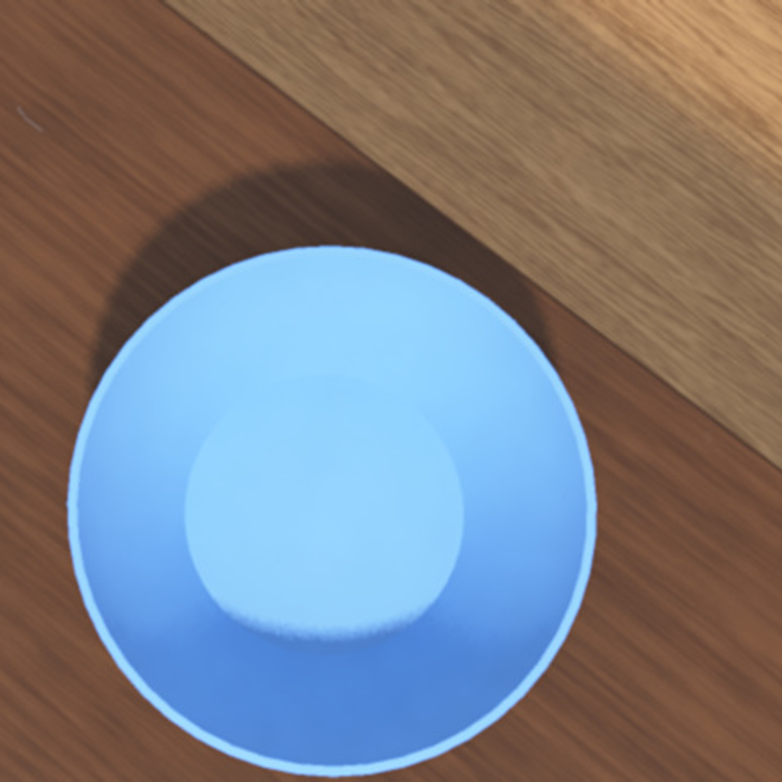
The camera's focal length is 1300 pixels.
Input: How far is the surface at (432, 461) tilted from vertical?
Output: 90 deg
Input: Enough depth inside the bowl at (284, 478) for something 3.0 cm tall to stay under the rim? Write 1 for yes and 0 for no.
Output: 1
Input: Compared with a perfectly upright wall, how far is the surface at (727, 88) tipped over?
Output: 90 deg
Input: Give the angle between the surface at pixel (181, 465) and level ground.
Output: 54 deg
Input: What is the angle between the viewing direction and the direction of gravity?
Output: 10 deg
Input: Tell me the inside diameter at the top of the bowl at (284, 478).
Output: 14.6 cm
